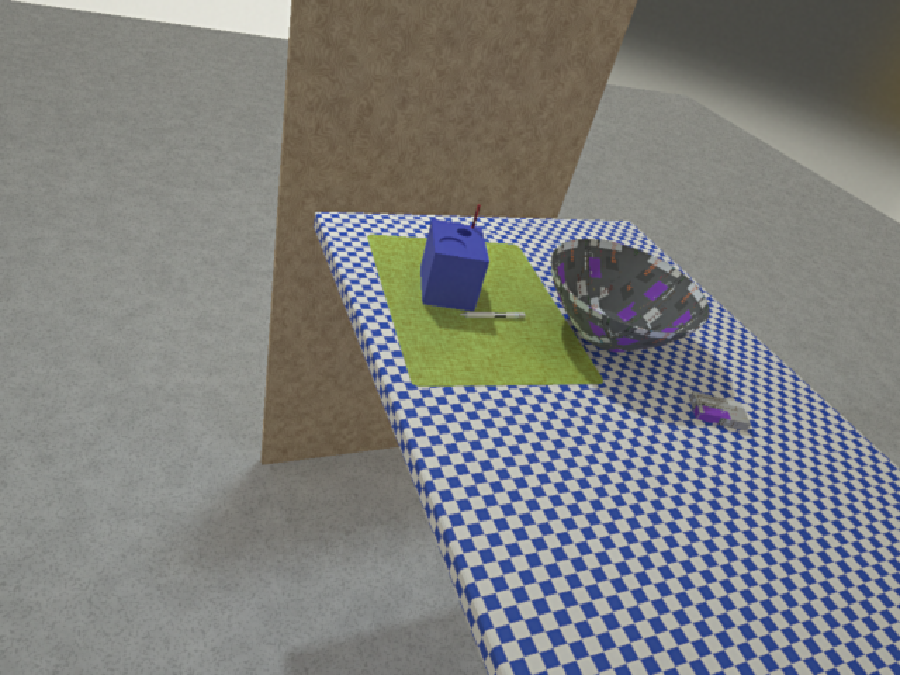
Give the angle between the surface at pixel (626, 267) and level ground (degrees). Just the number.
56

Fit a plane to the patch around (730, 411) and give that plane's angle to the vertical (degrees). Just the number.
89

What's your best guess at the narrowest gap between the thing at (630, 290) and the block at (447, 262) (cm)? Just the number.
8

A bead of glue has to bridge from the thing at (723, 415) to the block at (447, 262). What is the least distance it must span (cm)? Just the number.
30

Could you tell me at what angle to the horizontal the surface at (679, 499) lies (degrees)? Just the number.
0

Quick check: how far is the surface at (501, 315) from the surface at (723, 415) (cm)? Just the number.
30

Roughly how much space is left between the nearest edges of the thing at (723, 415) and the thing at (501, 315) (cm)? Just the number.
23

